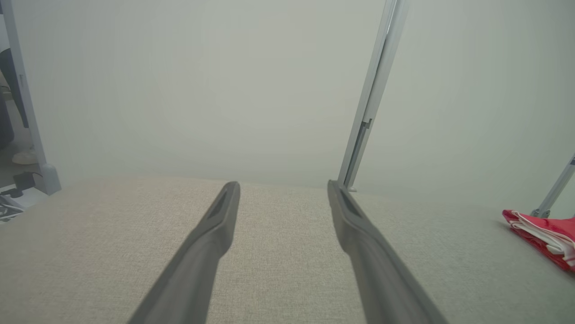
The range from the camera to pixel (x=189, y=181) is 459 mm.
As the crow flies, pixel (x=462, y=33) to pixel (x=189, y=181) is 853 mm.
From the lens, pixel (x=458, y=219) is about 466 mm away.
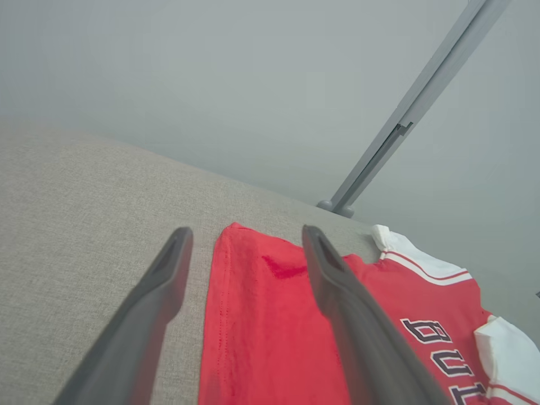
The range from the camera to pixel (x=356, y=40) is 519 mm.
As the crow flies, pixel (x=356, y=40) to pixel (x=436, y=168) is 391 mm.
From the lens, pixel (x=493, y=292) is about 496 mm away.
